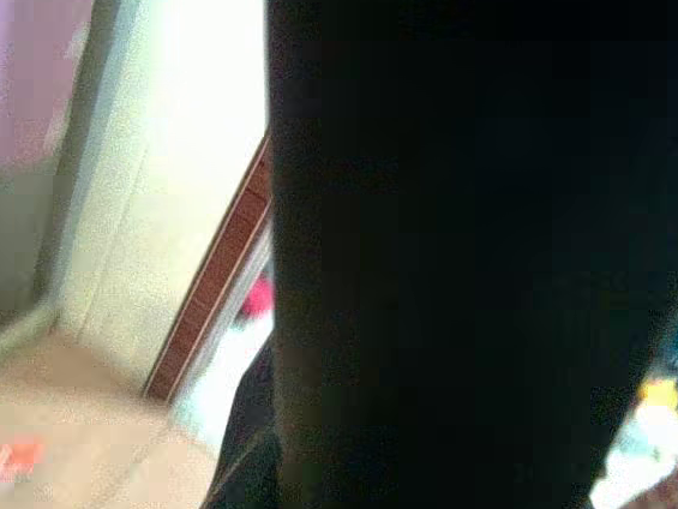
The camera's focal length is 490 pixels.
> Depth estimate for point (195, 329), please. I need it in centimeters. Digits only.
87.6
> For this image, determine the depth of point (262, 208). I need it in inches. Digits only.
29.2
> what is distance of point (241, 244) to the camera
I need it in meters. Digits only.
0.778
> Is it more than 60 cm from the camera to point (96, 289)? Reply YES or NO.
YES.
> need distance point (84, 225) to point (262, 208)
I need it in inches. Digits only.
14.9
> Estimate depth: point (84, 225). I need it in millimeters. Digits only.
880
